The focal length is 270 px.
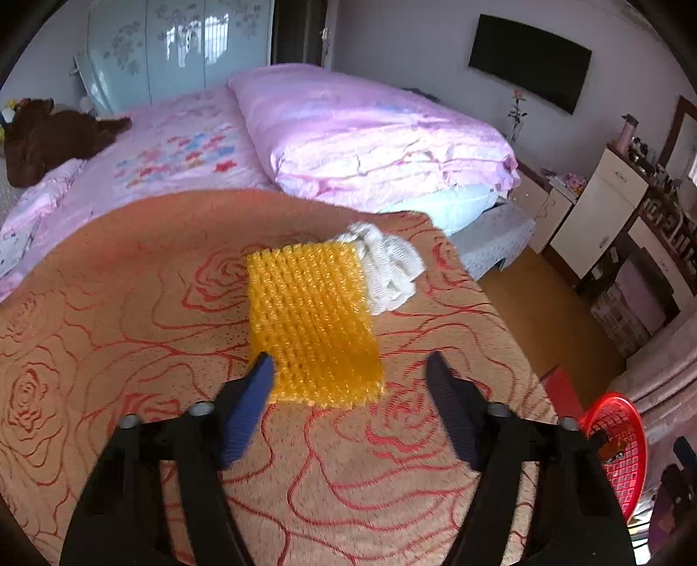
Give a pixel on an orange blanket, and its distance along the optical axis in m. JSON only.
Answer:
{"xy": [130, 348], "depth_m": 0.127}

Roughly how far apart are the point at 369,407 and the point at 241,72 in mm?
1905

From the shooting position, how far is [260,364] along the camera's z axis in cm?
9.8

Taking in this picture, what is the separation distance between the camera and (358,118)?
0.500 m

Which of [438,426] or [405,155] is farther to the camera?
[405,155]

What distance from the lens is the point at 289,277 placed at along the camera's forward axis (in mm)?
121

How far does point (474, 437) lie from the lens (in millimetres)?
65

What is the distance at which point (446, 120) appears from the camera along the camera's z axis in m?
0.614

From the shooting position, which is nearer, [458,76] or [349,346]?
[349,346]

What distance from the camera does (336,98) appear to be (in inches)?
22.76

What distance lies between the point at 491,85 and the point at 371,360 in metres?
2.218

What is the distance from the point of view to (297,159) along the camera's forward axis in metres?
0.433

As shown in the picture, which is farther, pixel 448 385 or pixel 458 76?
pixel 458 76

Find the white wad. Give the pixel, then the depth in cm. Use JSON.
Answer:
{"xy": [390, 270], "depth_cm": 15.0}

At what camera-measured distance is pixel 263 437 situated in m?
0.116

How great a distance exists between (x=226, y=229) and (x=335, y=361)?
16.1 centimetres

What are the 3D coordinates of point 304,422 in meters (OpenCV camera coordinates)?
(-0.022, 0.068, 0.124)

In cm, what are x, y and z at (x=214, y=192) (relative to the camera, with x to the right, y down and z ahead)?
(-15.1, -11.1, 26.3)

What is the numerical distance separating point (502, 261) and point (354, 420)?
3.626ft

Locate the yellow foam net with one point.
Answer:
[311,322]
